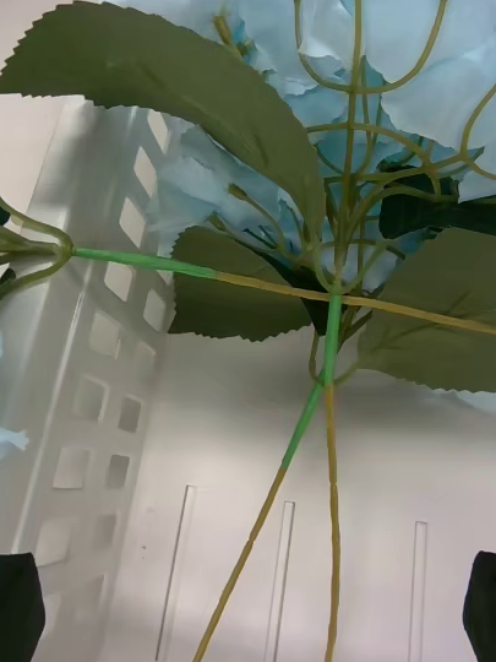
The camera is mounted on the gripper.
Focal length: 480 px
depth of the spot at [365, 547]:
9 inches
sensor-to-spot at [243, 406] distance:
10 inches
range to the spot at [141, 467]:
9 inches
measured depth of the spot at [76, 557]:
7 inches
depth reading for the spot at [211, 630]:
8 inches
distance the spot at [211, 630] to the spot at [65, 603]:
3 inches
